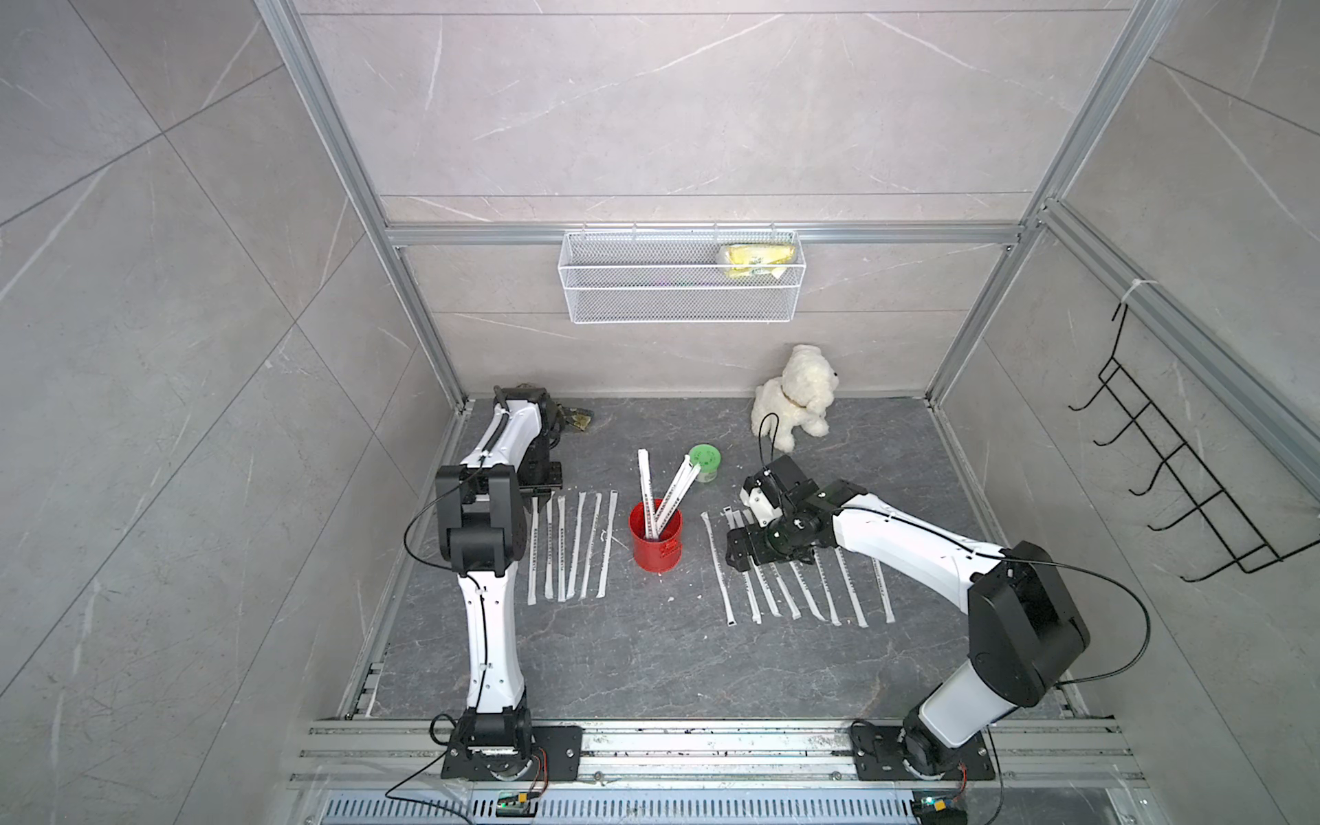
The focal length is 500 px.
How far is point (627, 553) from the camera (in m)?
0.967
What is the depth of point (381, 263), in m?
0.958
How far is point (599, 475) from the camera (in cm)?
108.4
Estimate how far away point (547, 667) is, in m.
0.837
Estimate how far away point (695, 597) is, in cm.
90.9
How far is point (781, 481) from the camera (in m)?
0.710
